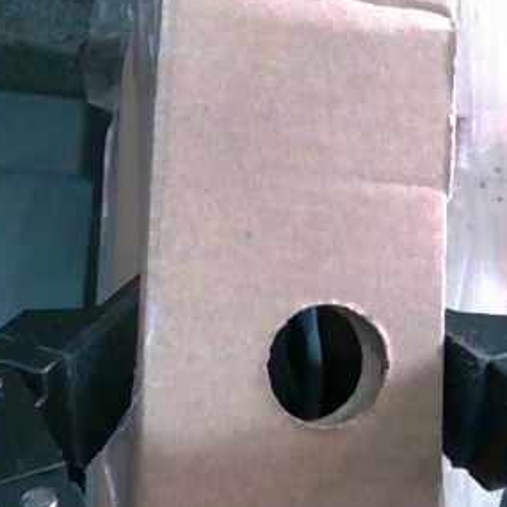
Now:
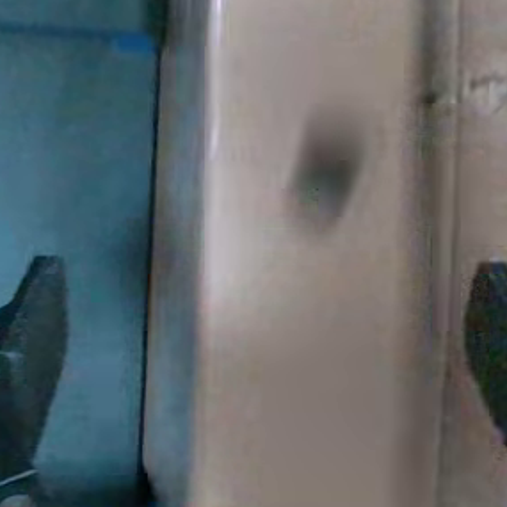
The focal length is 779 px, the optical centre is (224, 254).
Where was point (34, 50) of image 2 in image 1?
[10, 182]
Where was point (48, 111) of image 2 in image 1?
[18, 222]
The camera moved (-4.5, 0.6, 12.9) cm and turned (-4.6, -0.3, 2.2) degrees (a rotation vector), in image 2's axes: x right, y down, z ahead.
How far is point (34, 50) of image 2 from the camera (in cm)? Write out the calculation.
Match in image 1: (10, 182)
Lens distortion: small
With the camera's turn undone = (10, 182) rotated by (4.6, 0.3, -2.2) degrees = (8, 127)
Shift in y = 127 - 50 = 77 px
Pixels from centre = 127 - 254 = -127 px
Depth = (focal length * move down - pixels from centre * move ahead) / shift = (779 * 0.6 - (-127) * 12.9) / 77 = (467.4 - (-1638.3)) / 77 = 2105.7 / 77 = 27.3 cm
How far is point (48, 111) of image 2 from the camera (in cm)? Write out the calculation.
Match in image 1: (18, 222)
Lens distortion: small
With the camera's turn undone = (18, 222) rotated by (4.6, 0.3, -2.2) degrees = (19, 167)
Shift in y = 167 - 111 = 56 px
Pixels from centre = 167 - 254 = -87 px
Depth = (focal length * move down - pixels from centre * move ahead) / shift = (779 * 0.6 - (-87) * 12.9) / 56 = (467.4 - (-1122.3)) / 56 = 1589.7 / 56 = 28.4 cm
